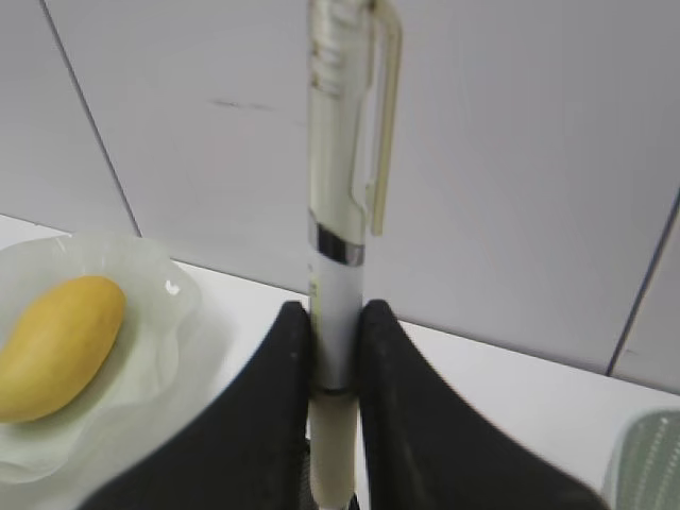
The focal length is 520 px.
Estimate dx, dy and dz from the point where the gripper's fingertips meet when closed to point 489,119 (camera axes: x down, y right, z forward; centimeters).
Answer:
(-8.6, 7.7, 15.0)

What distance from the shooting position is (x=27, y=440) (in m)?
0.343

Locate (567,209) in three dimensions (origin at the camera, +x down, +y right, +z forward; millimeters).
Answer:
(-14, 121, 283)

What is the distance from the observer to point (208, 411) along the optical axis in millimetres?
78

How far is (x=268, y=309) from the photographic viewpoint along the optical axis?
417 millimetres

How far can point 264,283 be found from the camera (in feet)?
1.450

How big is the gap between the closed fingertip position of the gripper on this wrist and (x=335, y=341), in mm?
12

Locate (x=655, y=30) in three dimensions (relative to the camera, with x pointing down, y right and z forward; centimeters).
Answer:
(-8.5, 12.9, 21.7)

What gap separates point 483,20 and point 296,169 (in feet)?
0.498

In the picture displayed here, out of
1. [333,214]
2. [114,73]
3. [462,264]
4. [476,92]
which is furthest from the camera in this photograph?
[114,73]

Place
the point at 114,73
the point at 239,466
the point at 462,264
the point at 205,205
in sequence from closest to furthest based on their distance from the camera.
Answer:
the point at 239,466, the point at 462,264, the point at 114,73, the point at 205,205

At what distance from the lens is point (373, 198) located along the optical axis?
33.5 centimetres

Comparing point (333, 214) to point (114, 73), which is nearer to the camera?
point (333, 214)

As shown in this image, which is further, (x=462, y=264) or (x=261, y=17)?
(x=462, y=264)

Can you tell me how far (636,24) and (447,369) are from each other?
0.228m

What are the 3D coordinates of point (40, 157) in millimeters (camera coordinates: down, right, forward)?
(-68, -264, 461)

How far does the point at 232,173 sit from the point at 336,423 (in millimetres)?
281

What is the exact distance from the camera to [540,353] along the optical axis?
355 mm

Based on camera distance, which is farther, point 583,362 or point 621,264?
point 583,362

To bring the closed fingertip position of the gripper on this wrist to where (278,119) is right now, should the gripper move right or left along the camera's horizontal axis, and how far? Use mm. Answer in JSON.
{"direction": "left", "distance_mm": 39}

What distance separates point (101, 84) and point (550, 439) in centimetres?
37.8

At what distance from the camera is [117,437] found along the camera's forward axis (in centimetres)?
31.4

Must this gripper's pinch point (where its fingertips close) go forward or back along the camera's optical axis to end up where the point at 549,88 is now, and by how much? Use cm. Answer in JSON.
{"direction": "forward", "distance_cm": 12.8}

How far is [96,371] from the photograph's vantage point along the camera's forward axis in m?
0.369

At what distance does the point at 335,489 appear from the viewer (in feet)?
0.423

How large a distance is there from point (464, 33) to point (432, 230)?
0.403 feet
